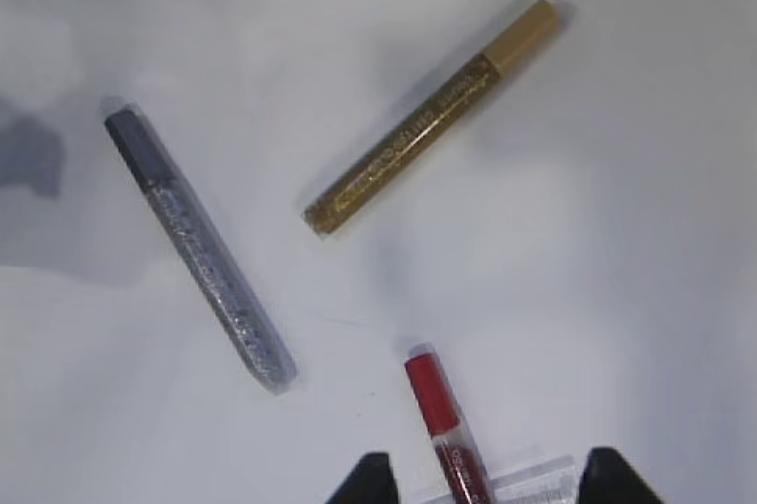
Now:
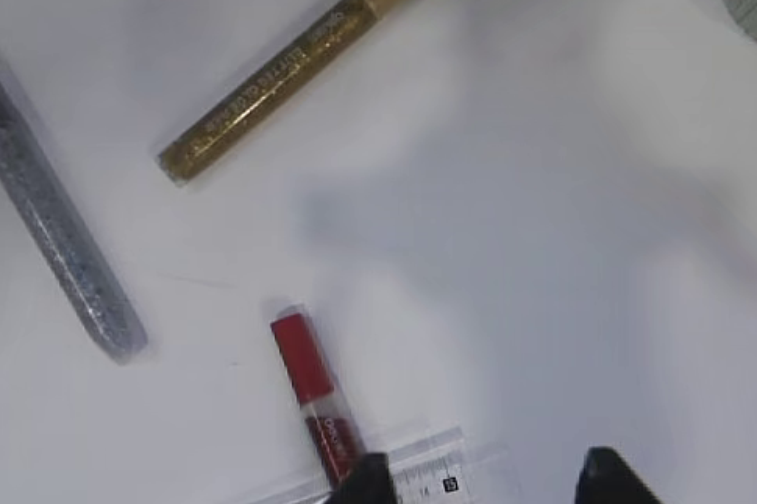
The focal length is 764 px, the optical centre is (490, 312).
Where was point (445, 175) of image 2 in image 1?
[563, 225]
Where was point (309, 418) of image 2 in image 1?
[438, 447]
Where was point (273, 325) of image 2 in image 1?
[407, 364]
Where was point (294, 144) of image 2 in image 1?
[423, 196]
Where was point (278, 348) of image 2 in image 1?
[410, 384]
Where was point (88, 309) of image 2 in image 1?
[247, 351]
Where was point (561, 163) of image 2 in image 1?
[674, 213]
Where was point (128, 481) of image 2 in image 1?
[284, 494]
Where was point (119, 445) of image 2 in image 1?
[276, 463]
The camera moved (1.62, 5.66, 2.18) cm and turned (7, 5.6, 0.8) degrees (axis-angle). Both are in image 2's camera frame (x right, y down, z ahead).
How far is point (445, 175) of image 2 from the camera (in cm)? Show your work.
Same point in image 1: (563, 225)
Lens distortion: small
With the camera's turn undone = (563, 225) rotated by (-7, -5.6, -0.8) degrees = (487, 318)
Shift in y = 318 - 175 = 143 px
Pixels from centre = 318 - 312 = 6 px
Depth = (focal length * move down - pixels from centre * move ahead) / shift = (764 * 5.66 - 6 * 2.18) / 143 = (4324.24 - 13.08) / 143 = 4311.16 / 143 = 30.1 cm
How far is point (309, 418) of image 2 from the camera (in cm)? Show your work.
Same point in image 1: (438, 447)
Lens distortion: small
With the camera's turn undone = (438, 447) rotated by (-7, -5.6, -0.8) degrees = (362, 549)
Shift in y = 549 - 418 = 131 px
Pixels from centre = 549 - 312 = 237 px
Depth = (focal length * move down - pixels from centre * move ahead) / shift = (764 * 5.66 - 237 * 2.18) / 131 = (4324.24 - 516.66) / 131 = 3807.58 / 131 = 29.1 cm
